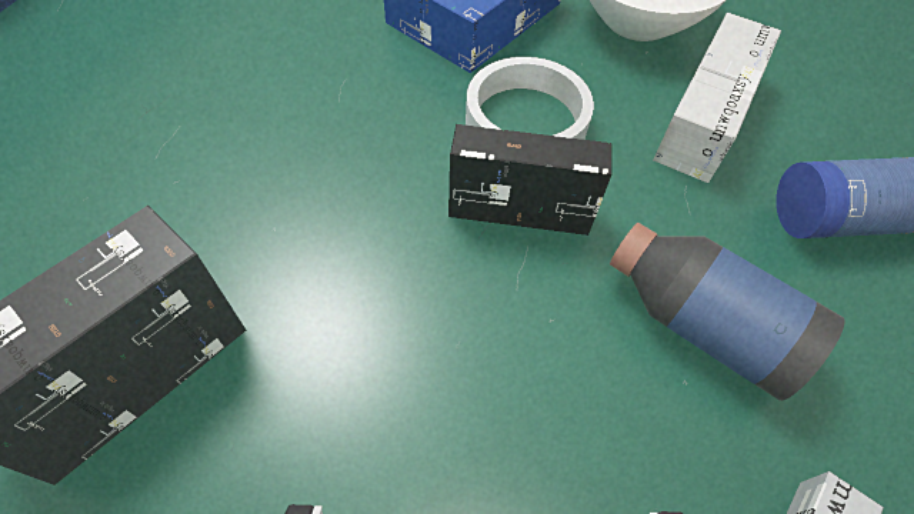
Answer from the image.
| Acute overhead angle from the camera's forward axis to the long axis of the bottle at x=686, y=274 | 53 deg |
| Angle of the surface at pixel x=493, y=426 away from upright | 90 deg |
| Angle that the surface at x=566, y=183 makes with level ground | 90 deg |
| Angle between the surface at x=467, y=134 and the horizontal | 0 deg |
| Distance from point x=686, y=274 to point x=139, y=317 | 0.272 metres |
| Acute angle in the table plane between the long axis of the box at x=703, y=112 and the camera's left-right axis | 60 deg |
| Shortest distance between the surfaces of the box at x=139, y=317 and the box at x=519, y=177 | 0.145 metres |
